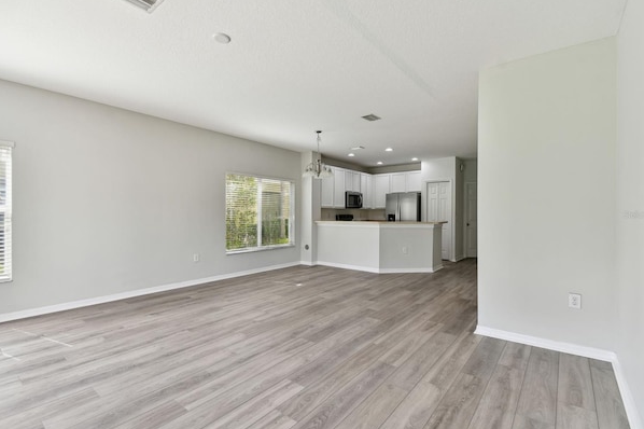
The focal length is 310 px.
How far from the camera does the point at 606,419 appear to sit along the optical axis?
1.76 metres

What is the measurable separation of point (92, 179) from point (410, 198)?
22.3 feet

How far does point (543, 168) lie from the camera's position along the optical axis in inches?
106

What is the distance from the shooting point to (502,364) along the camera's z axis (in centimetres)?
239

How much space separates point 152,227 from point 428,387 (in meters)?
4.10

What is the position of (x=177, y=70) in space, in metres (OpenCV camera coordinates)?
(-1.43, -1.42, 3.00)

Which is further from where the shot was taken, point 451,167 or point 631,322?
point 451,167

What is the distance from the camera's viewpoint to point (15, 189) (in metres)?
3.29

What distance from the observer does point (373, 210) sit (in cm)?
945

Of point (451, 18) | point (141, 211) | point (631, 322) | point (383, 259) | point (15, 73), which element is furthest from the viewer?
point (383, 259)

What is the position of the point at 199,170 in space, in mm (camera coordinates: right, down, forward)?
(-2029, -725, 5041)

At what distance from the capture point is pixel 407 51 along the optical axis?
268cm

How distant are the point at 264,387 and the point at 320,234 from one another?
5.08 metres

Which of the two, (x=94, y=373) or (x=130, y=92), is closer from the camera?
(x=94, y=373)

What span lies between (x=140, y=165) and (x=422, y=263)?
5.22 metres

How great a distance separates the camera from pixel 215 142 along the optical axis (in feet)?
17.3

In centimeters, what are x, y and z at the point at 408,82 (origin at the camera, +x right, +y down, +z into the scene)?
(94, -143, 333)

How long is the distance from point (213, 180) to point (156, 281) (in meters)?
1.85

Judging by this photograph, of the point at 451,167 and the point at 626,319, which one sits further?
the point at 451,167

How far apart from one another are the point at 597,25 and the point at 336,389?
323 centimetres

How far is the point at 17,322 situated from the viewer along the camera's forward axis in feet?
10.6

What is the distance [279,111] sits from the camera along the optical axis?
4.23 m

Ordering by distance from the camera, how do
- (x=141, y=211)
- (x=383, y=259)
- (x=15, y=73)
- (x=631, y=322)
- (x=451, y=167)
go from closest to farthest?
(x=631, y=322) → (x=15, y=73) → (x=141, y=211) → (x=383, y=259) → (x=451, y=167)
